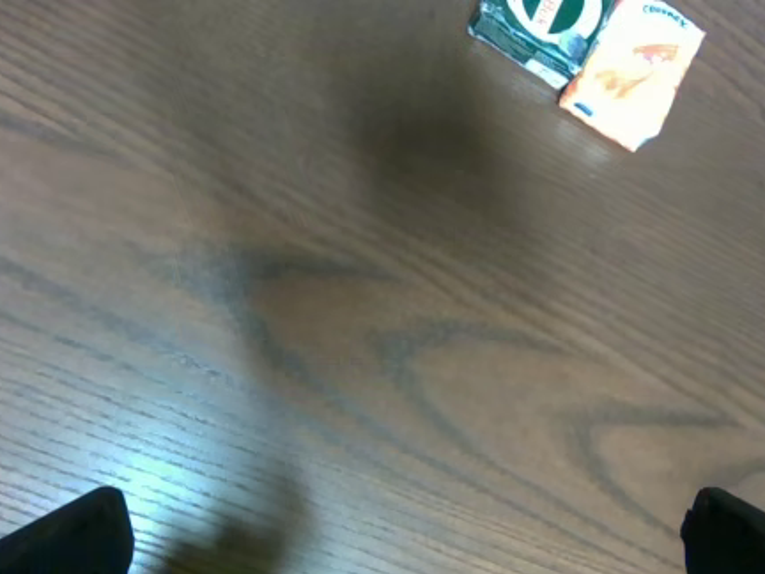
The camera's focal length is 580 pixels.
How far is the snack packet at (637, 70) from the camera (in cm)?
31.9
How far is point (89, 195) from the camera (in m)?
0.256
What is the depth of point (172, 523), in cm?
25.6
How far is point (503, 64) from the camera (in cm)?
31.2
